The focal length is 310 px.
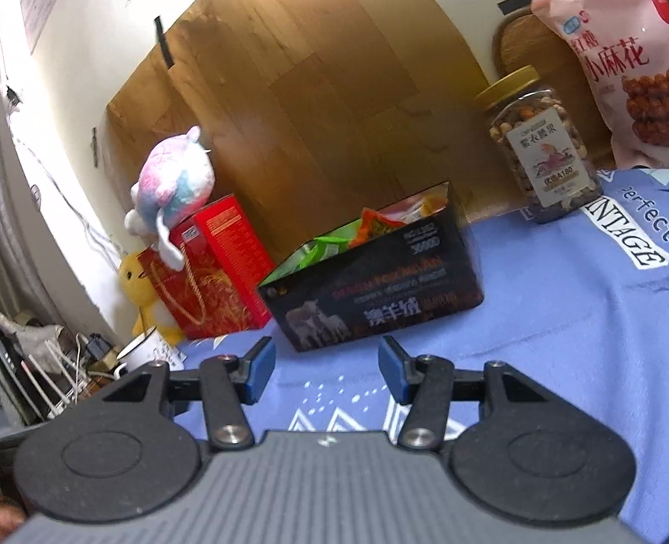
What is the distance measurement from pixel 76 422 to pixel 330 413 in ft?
0.633

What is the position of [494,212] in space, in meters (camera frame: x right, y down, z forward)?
(0.217, -0.079, 0.385)

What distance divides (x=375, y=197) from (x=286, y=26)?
11.11 inches

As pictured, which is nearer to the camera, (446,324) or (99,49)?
(446,324)

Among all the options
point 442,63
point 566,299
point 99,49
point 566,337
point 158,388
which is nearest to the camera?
point 158,388

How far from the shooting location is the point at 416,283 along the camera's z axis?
0.247m

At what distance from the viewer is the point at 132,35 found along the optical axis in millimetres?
405

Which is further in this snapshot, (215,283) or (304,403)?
(215,283)

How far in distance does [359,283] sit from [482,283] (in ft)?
0.349

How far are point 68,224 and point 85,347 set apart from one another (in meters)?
0.330

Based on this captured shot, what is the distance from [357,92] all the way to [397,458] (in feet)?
1.366

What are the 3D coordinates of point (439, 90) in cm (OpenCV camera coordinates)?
(13.4, -22.5, 33.6)

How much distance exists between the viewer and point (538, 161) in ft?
0.844

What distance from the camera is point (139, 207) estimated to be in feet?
1.340

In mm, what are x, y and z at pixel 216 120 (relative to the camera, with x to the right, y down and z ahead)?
(-193, -250, 455)

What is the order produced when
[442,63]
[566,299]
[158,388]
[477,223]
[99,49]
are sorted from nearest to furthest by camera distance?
[158,388] → [566,299] → [442,63] → [477,223] → [99,49]

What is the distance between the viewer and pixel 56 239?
1.893 feet

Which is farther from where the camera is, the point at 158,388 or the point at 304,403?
the point at 304,403

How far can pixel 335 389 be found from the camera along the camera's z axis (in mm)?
238

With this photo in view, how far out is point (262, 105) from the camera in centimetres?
41.8

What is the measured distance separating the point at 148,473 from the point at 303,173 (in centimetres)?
45.7

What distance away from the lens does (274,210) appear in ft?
1.664

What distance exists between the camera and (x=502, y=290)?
0.235m
